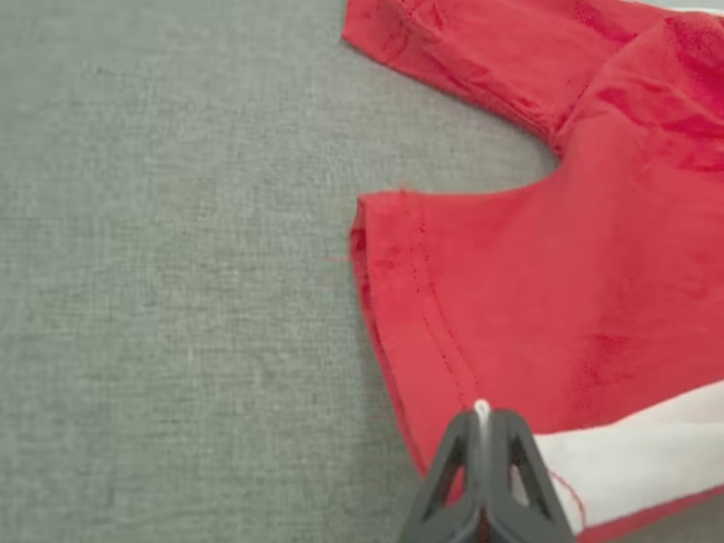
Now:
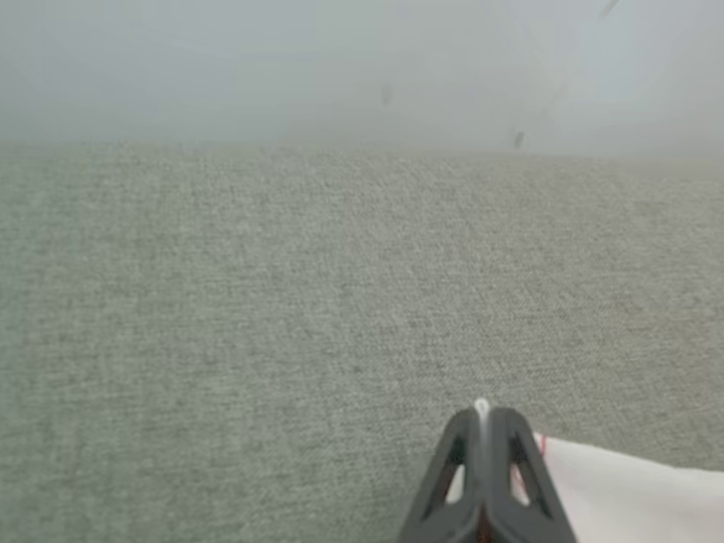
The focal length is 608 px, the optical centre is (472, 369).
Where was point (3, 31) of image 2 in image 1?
out of view
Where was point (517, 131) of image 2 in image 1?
hidden
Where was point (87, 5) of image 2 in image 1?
out of view
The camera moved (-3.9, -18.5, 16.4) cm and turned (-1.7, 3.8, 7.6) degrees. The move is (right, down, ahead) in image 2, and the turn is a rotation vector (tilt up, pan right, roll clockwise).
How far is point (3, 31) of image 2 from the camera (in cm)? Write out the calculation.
Match in image 1: out of view, so can't triangulate
Estimated depth ≈ 21.1 cm
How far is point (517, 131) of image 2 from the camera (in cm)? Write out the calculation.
Match in image 1: hidden, so can't triangulate
Estimated depth ≈ 32.0 cm
